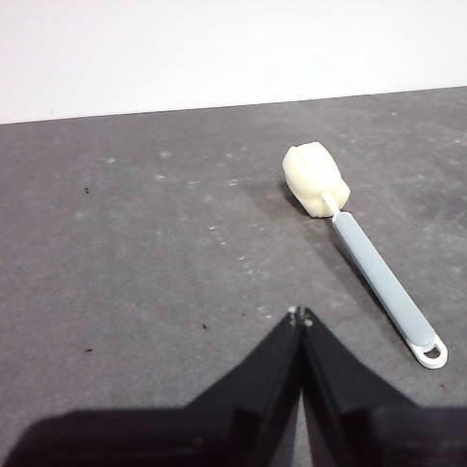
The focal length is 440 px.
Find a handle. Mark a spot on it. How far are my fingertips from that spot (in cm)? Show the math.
Where the fingertips would meet: at (299, 323), depth: about 13.3 cm
Handle: at (413, 325), depth: about 29.3 cm
Forward = object depth - fingertip depth = 29.3 - 13.3 = 16.0 cm
Right of the fingertips: about 7.5 cm
Down from the fingertips: about 3.4 cm
Distance = sqrt(forward^2 + right^2 + down^2) = sqrt(16.0^2 + 7.5^2 + 3.4^2) = 18.0 cm
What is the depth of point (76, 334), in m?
0.295
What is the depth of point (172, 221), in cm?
42.7
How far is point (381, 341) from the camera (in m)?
0.298
